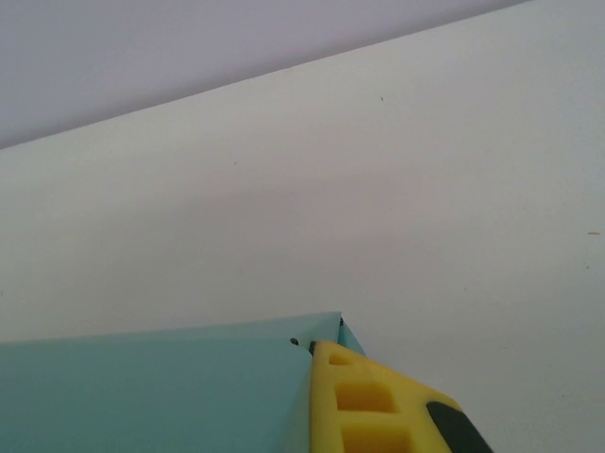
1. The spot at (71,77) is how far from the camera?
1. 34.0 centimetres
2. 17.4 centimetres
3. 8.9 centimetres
1
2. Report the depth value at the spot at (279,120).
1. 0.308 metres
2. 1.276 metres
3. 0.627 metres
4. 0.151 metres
1
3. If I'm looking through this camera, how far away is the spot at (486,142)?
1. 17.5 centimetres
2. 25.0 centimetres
2
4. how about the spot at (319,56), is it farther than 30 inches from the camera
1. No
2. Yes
1
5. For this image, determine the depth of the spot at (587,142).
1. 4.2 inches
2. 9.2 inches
2
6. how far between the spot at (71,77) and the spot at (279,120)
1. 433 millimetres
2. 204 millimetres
2
